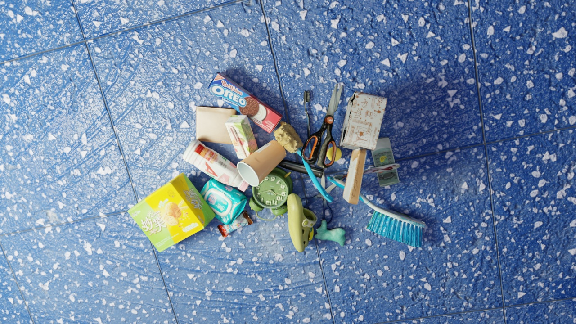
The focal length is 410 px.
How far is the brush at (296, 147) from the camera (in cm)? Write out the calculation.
Opposite edges: (275, 130), (332, 200)
True size across the line of sight ≈ 24.2 cm
Size in pixels = √((332 − 275)² + (200 − 130)²) = 90 px
Distance from the camera = focal length × true size / size in pixels = 410 × 24.2 / 90 = 110.2 cm
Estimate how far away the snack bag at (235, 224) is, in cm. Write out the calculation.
Opposite edges: (220, 233), (249, 216)
True size across the line of sight ≈ 9.8 cm
Size in pixels = √((249 − 220)² + (233 − 216)²) = 34 px
Distance from the camera = focal length × true size / size in pixels = 410 × 9.8 / 34 = 118.2 cm
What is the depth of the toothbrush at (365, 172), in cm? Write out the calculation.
Opposite edges: (333, 177), (400, 165)
True size across the line of sight ≈ 18.4 cm
Size in pixels = √((400 − 333)² + (177 − 165)²) = 68 px
Distance from the camera = focal length × true size / size in pixels = 410 × 18.4 / 68 = 110.9 cm
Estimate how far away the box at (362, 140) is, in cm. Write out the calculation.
Opposite edges: (369, 94), (344, 199)
True size across the line of sight ≈ 26.8 cm
Size in pixels = √((369 − 344)² + (199 − 94)²) = 108 px
Distance from the camera = focal length × true size / size in pixels = 410 × 26.8 / 108 = 101.7 cm
